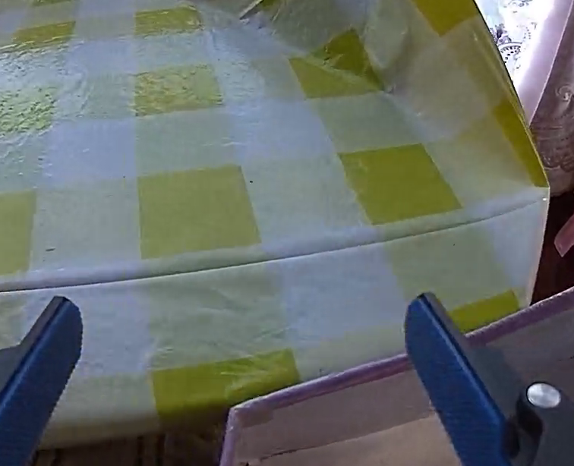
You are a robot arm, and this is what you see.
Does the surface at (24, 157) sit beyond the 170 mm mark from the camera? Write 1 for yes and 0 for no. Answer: 1
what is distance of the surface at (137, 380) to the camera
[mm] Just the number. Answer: 173
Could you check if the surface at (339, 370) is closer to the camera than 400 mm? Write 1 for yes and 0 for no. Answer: 1
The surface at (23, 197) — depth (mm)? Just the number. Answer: 226
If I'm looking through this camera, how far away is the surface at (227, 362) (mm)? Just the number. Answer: 183
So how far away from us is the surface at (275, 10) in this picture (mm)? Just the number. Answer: 348
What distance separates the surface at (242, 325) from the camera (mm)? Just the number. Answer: 194
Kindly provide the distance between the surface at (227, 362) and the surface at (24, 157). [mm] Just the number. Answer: 174
